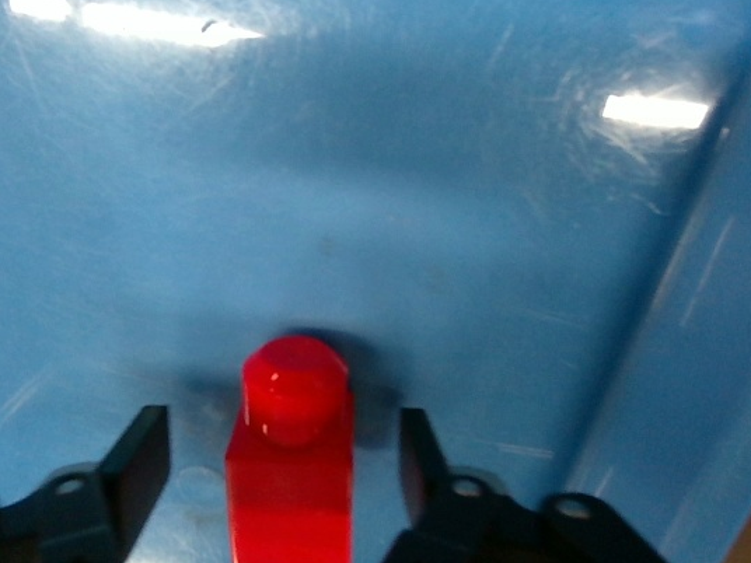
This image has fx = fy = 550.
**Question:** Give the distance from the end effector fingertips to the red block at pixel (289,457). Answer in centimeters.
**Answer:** Estimated at 3.4 cm.

